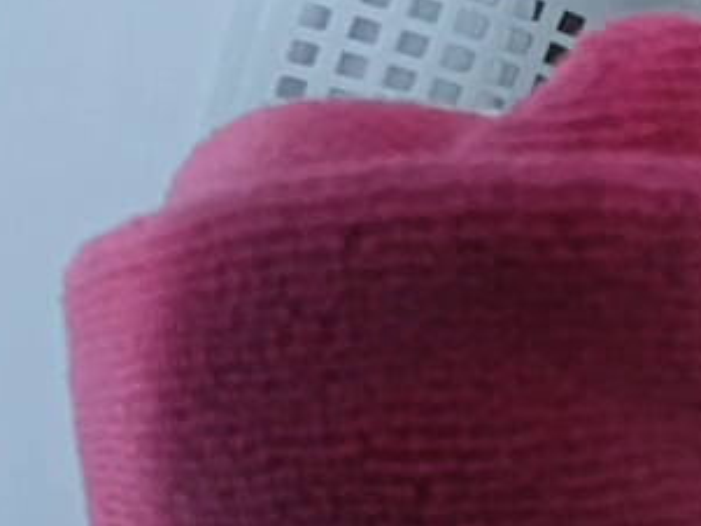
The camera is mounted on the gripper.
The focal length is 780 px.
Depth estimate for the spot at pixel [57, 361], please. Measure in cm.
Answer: 25 cm.
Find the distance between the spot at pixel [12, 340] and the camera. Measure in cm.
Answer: 24 cm.
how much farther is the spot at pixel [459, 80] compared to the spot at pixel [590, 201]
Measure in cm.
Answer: 17 cm.
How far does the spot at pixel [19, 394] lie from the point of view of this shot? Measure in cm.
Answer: 24 cm.
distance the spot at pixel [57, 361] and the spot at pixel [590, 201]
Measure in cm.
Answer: 23 cm.
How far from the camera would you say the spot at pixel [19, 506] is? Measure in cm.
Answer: 25 cm.
